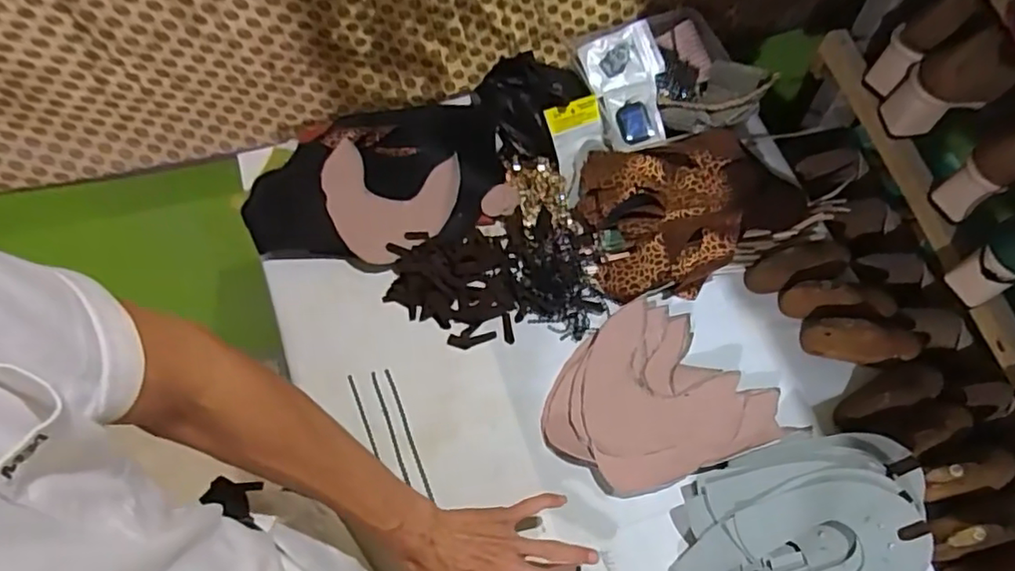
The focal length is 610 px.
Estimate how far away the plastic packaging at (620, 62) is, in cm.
79.2
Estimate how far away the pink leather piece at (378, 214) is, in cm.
75.0
